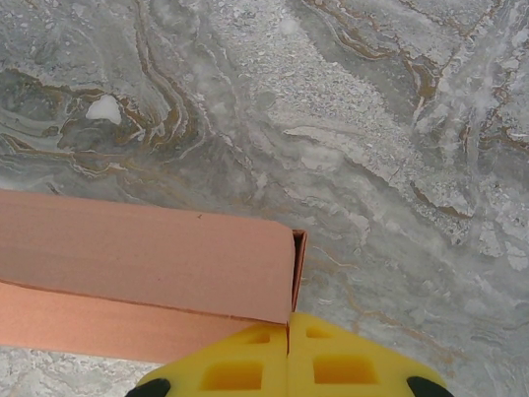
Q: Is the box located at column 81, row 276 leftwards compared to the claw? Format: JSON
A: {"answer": true}
